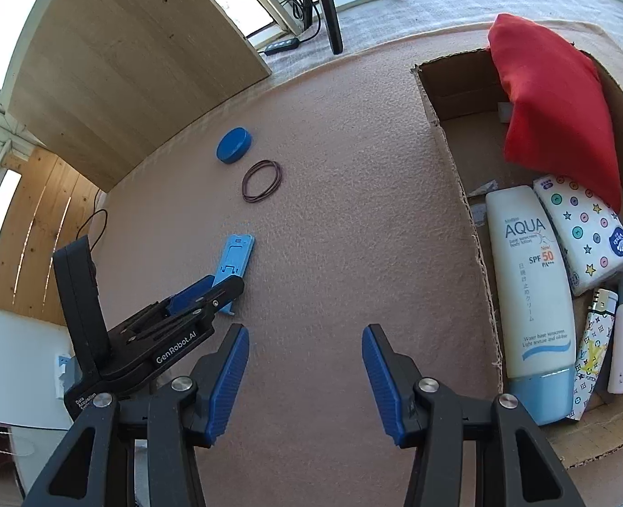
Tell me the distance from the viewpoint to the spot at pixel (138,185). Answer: about 0.470 m
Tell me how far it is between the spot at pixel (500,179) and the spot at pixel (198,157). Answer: about 0.378 m
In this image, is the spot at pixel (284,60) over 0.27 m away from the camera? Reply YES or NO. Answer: YES
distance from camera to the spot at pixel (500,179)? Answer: about 0.164 m
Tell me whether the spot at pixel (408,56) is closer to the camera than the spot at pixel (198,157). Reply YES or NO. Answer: YES
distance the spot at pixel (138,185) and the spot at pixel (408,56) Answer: about 0.512 m
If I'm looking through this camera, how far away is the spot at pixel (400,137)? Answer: about 0.222 m
